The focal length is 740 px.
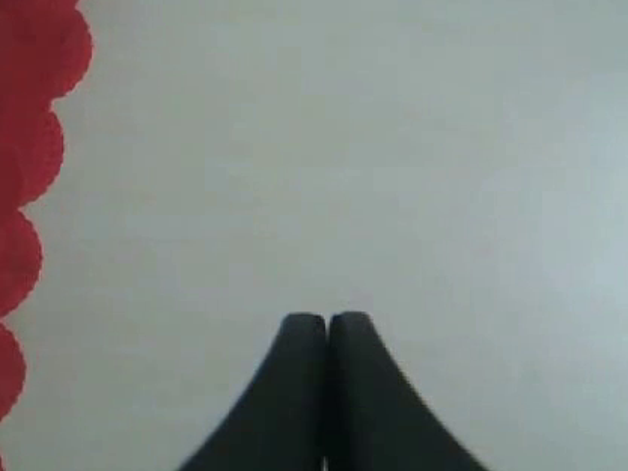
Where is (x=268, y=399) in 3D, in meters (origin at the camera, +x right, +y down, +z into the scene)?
(-0.005, 0.019, 0.091)

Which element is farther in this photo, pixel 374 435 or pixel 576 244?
pixel 576 244

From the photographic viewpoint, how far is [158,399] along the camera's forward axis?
26.1cm

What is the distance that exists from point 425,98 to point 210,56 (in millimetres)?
86

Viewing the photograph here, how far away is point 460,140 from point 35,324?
0.17 meters

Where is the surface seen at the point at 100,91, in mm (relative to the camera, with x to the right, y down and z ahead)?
(-71, -48, 245)

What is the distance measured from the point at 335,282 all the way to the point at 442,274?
0.04 metres

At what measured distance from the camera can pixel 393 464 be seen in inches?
3.06

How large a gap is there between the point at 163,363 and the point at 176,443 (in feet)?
0.09

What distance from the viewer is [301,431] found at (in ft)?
0.28

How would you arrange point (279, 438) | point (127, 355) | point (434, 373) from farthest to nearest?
point (434, 373) > point (127, 355) > point (279, 438)

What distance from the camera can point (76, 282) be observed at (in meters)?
0.25

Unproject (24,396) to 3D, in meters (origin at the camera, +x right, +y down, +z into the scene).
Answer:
(-0.092, 0.051, 0.247)

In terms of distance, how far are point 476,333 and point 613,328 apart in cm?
6.8

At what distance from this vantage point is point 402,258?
11.32 inches

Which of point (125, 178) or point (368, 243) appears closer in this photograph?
point (125, 178)

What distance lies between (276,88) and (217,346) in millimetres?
94

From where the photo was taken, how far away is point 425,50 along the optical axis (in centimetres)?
28.4

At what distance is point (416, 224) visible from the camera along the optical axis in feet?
0.95

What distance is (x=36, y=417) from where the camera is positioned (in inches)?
9.78

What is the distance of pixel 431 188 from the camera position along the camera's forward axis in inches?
11.40

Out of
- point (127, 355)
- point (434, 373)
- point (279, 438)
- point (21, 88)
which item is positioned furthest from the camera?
point (434, 373)

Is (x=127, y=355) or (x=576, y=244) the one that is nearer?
(x=127, y=355)
